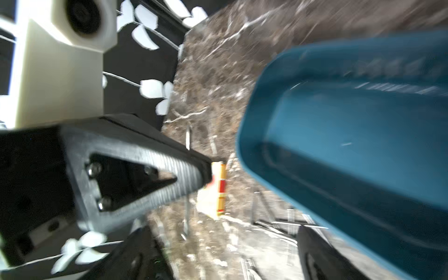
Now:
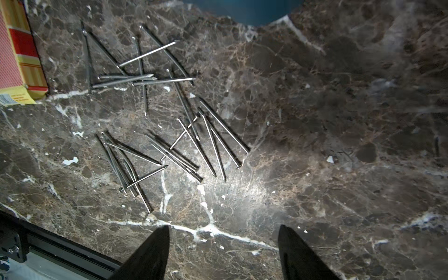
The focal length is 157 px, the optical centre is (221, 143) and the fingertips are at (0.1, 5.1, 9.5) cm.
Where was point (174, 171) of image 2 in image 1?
out of view
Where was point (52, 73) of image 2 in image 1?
[228, 203]
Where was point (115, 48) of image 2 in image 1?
[273, 207]
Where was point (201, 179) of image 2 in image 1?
out of view
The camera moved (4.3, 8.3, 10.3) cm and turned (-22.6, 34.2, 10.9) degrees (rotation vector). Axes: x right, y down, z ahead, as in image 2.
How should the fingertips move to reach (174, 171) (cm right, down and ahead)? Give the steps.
In image 1: out of view, so can't triangulate
Depth by eye ~ 19.0 cm
Right of the camera ~ -5.7 cm
Down from the camera ~ 3.2 cm
From the fingertips = (right, down, depth) - fingertips = (-5.7, 3.2, 19.0) - (0.1, 5.1, 9.5) = (-5.8, -1.9, 9.5) cm
Between the fingers? no
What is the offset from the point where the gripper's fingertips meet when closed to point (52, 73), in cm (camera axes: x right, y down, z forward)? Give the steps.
In image 1: (228, 203)
Lens distortion: small
Corrected for the turn = (228, 203) rotated by (22.6, -34.2, -10.9) degrees = (134, 148)
Shift in x = 134 - 52 = 82 px
Pixels from centre = 134 - 221 = -87 px
Depth = (focal length * move right - pixels from centre * move ahead) / shift = (157 * 4.3 - (-87) * 10.3) / 82 = (675.1 - (-896.1)) / 82 = 1571.2 / 82 = 19.2 cm
Right of the camera ~ -20.8 cm
Down from the camera ~ -8.0 cm
From the fingertips = (right, down, depth) - fingertips = (-20.8, -8.0, 19.2) - (0.1, 5.1, 9.5) = (-20.9, -13.1, 9.7) cm
Between the fingers? no
